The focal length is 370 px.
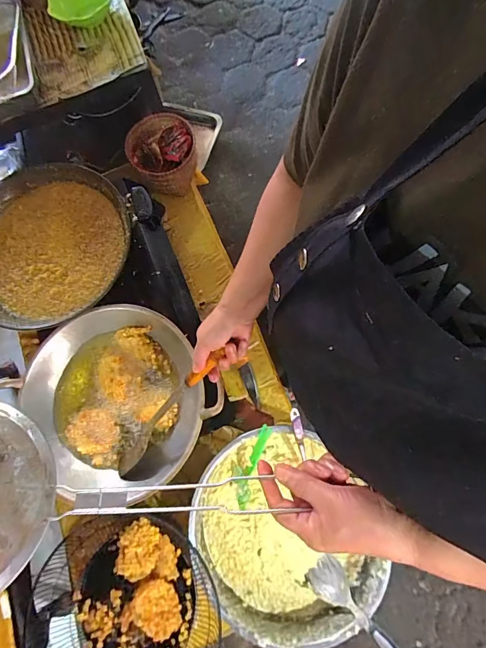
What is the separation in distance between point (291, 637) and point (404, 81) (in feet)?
2.973

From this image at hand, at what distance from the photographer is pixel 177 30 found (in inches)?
59.46

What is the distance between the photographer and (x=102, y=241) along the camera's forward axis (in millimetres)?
823

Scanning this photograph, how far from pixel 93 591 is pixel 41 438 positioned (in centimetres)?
48.9

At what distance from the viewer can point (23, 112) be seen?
79.6 centimetres

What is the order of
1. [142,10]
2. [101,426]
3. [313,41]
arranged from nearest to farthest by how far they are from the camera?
[101,426], [142,10], [313,41]

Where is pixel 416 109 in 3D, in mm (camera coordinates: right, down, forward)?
(86, -108, 181)

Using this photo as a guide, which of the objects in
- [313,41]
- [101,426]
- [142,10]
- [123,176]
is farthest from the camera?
[313,41]

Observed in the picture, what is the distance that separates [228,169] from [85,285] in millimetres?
859

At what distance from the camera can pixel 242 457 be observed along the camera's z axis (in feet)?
2.842

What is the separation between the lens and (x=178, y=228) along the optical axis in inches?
39.94

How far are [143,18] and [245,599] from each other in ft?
6.382

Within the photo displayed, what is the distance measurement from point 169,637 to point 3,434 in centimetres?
54.1

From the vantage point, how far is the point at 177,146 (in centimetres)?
95.0

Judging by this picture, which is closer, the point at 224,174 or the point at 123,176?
the point at 123,176

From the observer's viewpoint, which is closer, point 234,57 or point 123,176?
point 123,176

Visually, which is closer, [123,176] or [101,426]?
[101,426]

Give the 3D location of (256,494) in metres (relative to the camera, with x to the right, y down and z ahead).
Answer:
(0.024, 0.364, 0.852)

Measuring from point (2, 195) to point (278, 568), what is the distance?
3.405 feet

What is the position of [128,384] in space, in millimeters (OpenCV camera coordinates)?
(-248, 123, 782)

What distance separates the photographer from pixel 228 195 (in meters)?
1.379

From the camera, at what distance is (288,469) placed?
0.382 meters

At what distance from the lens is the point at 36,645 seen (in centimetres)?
95.5
